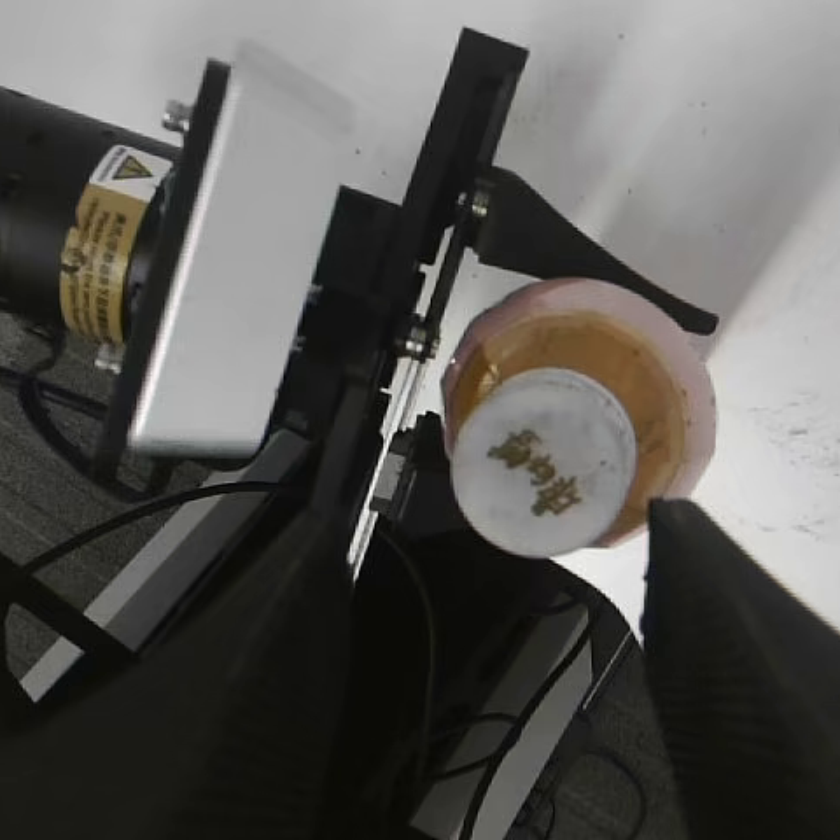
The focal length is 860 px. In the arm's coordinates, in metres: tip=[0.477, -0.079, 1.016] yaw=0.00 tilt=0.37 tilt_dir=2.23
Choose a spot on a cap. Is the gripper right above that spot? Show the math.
Cap: at (541, 459)
Where the gripper would land: (526, 524)
Error right in the image ≈ 0.003 m
Error up in the image ≈ 0.011 m
Image right, in the arm's axes = (cos(yaw), sin(yaw)) = (cos(0.00), sin(0.00)) = (1.000, 0.000)
Image up, in the arm's axes = (-sin(yaw), cos(yaw)) = (0.000, 1.000)
Move = error right × image right + error up × image up = 0.003 × (1.000, 0.000) + 0.011 × (0.000, 1.000) = (0.003, 0.011) m
Goal = tip + move = (0.477, -0.079) + (0.003, 0.011) = (0.480, -0.068) m
Length of the move = √(0.003² + 0.011²) = 0.011 m
Lined up (within 0.02 m)? 0.011 < 0.02, so yes
